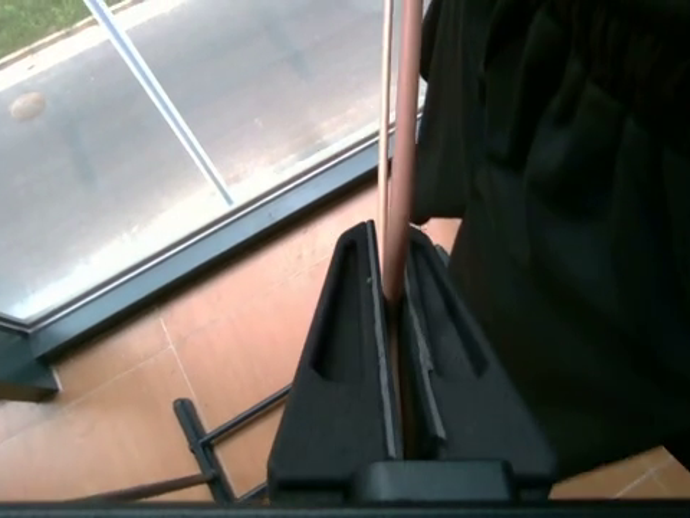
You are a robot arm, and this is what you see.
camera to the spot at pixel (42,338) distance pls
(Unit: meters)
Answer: 1.155
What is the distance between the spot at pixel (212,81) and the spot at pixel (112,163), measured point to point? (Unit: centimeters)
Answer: 23.3
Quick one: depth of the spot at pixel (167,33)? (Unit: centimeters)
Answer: 70.1
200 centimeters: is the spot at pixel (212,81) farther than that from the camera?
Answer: No
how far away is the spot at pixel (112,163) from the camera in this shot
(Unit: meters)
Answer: 0.845
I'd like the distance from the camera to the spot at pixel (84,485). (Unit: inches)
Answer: 42.3
